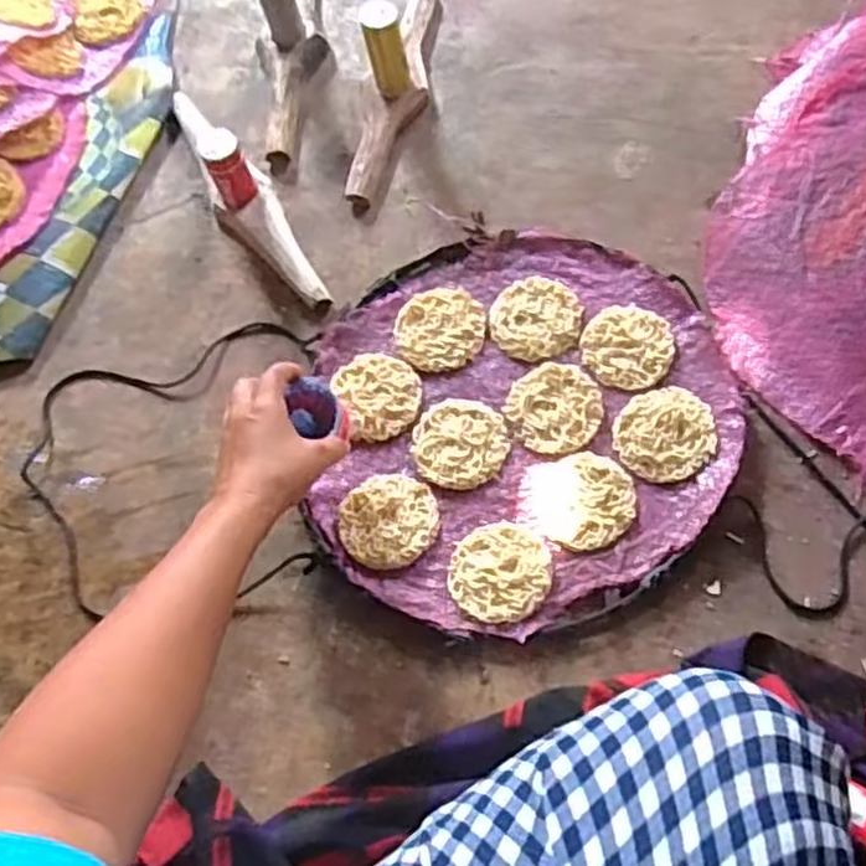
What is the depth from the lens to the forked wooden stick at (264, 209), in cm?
75.4
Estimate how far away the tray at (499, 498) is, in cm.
67.3
